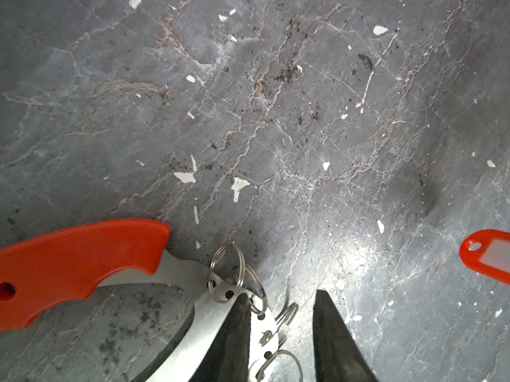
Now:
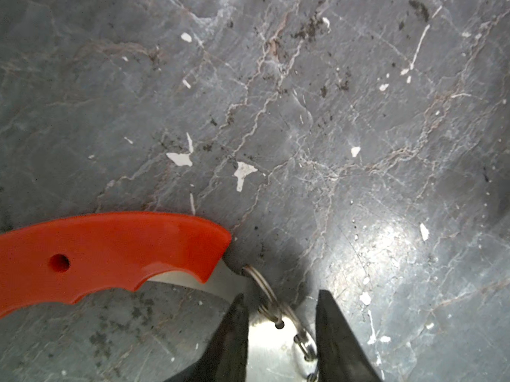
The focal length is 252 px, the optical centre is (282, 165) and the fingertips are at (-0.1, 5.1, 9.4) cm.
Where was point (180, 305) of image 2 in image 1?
[185, 306]
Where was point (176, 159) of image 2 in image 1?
[181, 177]
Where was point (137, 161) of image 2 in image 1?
[147, 180]
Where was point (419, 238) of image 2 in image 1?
[377, 232]
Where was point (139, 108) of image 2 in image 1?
[150, 136]
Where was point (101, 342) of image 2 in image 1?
[110, 349]
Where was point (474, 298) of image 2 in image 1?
[421, 277]
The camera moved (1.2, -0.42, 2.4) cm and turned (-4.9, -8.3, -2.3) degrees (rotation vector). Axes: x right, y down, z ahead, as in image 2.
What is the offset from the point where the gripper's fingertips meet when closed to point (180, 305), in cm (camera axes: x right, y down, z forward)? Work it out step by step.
In image 1: (185, 306)
Lens distortion: small
Corrected for the turn = (185, 306) rotated by (4.9, 8.3, 2.3) degrees = (223, 271)
Shift in x = 223 − 180 = 43 px
Pixels from centre = 223 − 282 = -59 px
Depth = (focal length × move right − pixels from centre × move ahead) / shift = (252 × 1.2 − (-59) × 2.4) / 43 = (302.4 − (-141.6)) / 43 = 444 / 43 = 10.3 cm
Right of the camera ≈ -4.2 cm
Down from the camera ≈ 5.4 cm
From the fingertips = (right, down, depth) − fingertips = (-4.2, 5.4, 10.3) − (-0.1, 5.1, 9.4) = (-4.1, 0.3, 0.9) cm
Is that point where the fingertips would close? maybe
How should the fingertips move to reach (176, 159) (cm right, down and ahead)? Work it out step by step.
In image 1: (181, 177)
Lens distortion: small
Corrected for the turn = (181, 177) rotated by (4.9, 8.3, 2.3) degrees = (221, 152)
Shift in x = 221 − 176 = 45 px
Pixels from centre = 221 − 282 = -61 px
Depth = (focal length × move right − pixels from centre × move ahead) / shift = (252 × 1.2 − (-61) × 2.4) / 45 = (302.4 − (-146.4)) / 45 = 448.8 / 45 = 10.0 cm
Right of the camera = (x − centre x) × depth / focal length = (176 − 282) × 10.0 / 252 = -4.2 cm
Down from the camera = (y − centre y) × depth / focal length = (159 − 165) × 10.0 / 252 = -0.2 cm
From the fingertips = (right, down, depth) − fingertips = (-4.2, -0.2, 10.0) − (-0.1, 5.1, 9.4) = (-4.1, -5.3, 0.6) cm
Is that point where the fingertips would close? no
